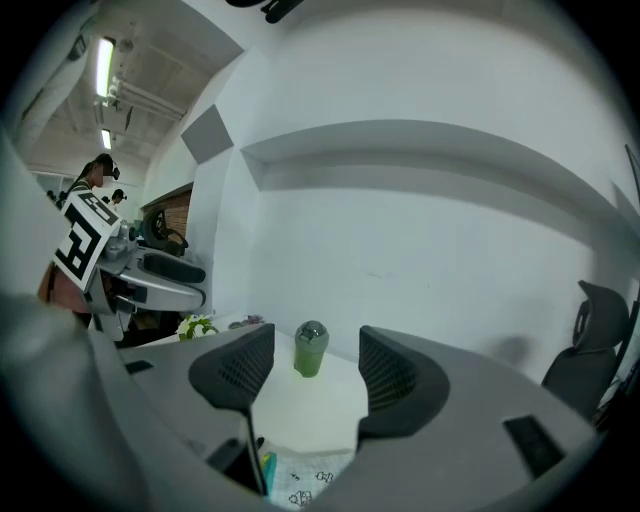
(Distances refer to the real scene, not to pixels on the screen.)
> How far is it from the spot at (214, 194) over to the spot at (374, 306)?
about 0.781 m
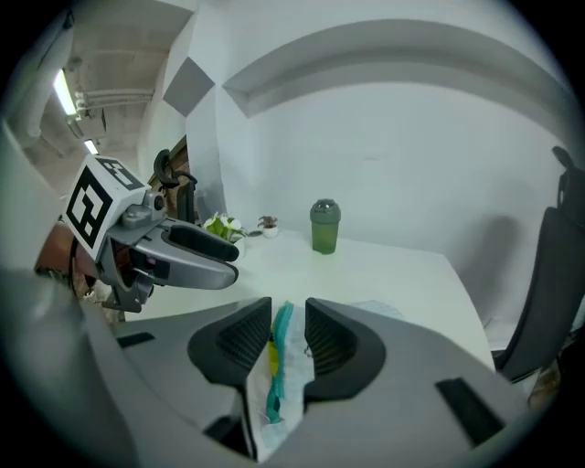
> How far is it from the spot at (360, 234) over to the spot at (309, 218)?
about 0.235 m
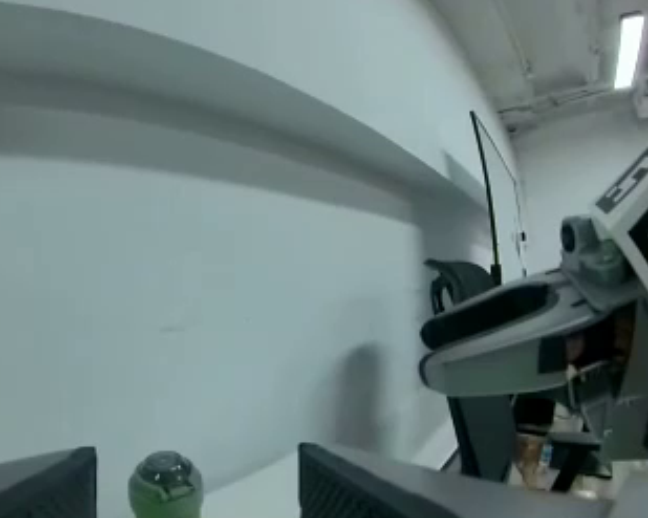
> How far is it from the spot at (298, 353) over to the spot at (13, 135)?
about 0.713 m
